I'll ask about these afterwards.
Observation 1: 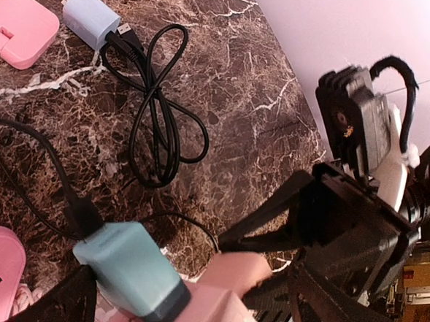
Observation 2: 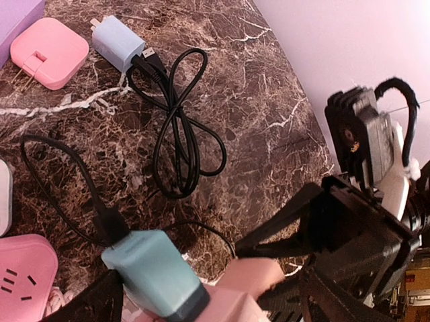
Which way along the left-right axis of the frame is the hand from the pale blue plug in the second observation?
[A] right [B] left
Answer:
A
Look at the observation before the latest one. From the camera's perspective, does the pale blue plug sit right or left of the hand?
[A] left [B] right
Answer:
A
